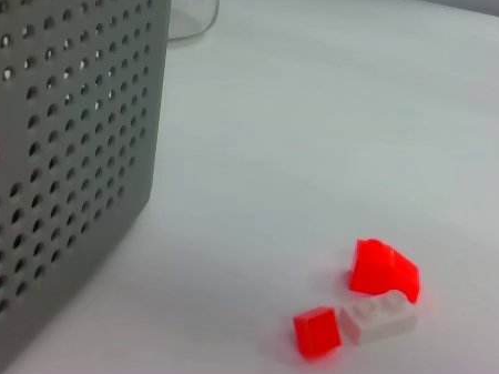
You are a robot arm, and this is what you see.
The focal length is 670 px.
How wide is the red block at x=315, y=326 where the fingers would close on it in metres? 0.018 meters.
From the whitish block at x=386, y=315, how far is the red block at x=315, y=326 in metres? 0.036 meters.
Please estimate the real-world length of the whitish block at x=386, y=315, taking its longest visible dimension. I need it in metres. 0.034 meters.
